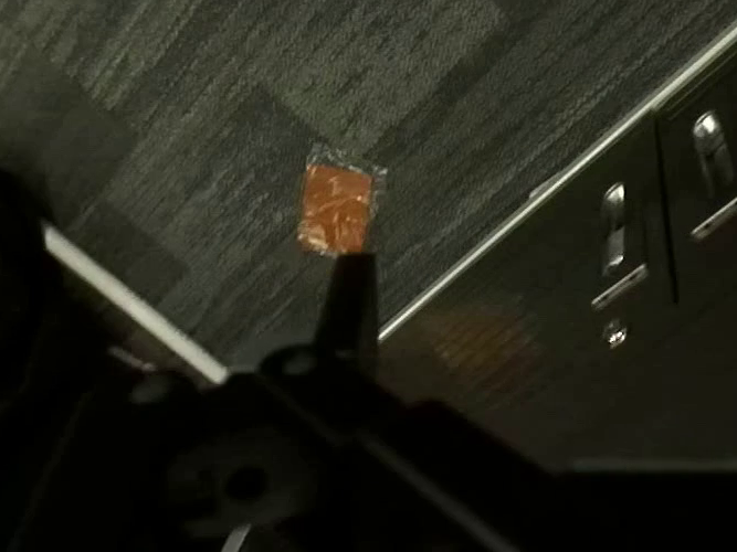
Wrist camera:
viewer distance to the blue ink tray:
blue ink tray not visible
can see the orange packet:
1
